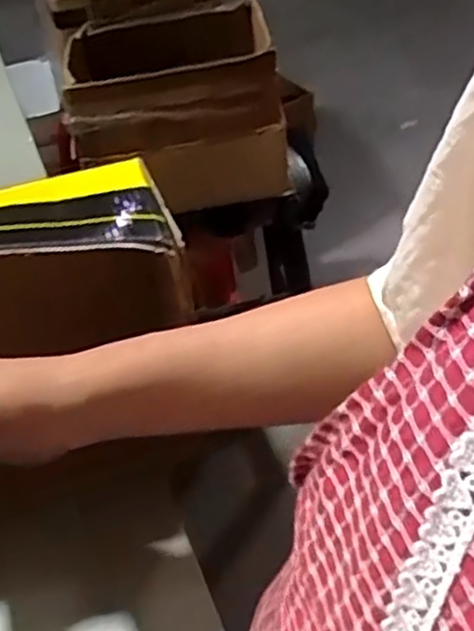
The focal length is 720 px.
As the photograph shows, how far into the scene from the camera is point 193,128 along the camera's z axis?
1029 mm

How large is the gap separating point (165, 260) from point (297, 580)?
189 mm

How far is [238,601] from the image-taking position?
50.08 inches

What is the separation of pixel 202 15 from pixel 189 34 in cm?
3.6

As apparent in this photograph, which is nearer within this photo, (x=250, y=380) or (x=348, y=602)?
(x=348, y=602)

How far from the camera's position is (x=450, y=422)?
21.1cm

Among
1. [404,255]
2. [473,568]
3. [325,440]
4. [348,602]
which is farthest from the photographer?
[404,255]

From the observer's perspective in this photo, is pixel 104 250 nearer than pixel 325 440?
No

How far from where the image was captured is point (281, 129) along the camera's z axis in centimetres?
107.3

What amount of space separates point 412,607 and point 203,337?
203 mm

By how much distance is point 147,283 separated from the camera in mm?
412

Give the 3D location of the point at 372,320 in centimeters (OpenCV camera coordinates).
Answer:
(7.8, 0.3, 41.2)

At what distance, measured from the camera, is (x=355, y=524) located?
0.250 metres

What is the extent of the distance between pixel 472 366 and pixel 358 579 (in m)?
0.087

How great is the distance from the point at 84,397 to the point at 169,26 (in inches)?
36.54

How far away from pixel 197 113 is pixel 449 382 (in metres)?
0.861

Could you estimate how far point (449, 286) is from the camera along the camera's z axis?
1.040ft

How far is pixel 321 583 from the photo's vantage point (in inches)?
10.60

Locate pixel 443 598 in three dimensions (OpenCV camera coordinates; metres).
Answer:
(0.061, 0.083, 0.213)

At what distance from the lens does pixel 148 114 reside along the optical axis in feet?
3.270

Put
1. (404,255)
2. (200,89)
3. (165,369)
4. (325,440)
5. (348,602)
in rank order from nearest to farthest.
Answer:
(348,602), (325,440), (404,255), (165,369), (200,89)

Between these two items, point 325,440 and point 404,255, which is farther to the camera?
point 404,255

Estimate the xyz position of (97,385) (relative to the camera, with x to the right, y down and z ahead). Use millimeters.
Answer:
(-70, 35, 363)
